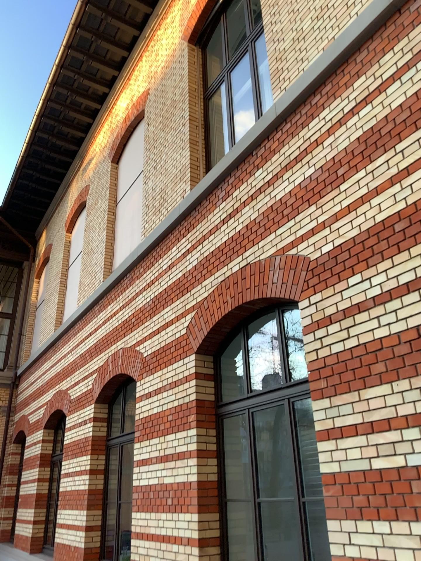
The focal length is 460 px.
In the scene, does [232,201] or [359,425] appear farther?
[232,201]

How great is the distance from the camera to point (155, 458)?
16.2 ft

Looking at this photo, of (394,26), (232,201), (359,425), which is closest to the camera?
(359,425)

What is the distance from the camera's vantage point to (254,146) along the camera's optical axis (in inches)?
189

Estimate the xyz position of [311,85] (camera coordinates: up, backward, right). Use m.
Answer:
(1.71, -4.20, 0.92)

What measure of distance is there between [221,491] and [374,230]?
9.86 feet

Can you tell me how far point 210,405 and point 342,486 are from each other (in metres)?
2.06

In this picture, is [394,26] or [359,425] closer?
[359,425]

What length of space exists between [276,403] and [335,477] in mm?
1079

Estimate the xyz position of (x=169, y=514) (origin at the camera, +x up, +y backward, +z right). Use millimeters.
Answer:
(-2397, -4633, -406)

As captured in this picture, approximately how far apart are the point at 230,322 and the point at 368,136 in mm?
2216

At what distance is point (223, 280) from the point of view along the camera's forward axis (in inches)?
192

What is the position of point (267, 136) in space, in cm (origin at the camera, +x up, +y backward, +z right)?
(138, -461, 57)

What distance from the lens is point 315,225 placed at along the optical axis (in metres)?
3.79

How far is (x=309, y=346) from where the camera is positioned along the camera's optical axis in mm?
3621

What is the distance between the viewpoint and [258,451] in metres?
4.20

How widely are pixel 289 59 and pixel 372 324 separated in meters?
2.90

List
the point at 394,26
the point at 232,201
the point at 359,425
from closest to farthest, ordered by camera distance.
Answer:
the point at 359,425, the point at 394,26, the point at 232,201

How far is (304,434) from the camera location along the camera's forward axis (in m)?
3.79

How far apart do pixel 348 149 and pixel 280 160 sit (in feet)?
2.79

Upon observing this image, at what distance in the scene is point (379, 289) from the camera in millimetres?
3107

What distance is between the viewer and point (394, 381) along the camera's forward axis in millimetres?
2863
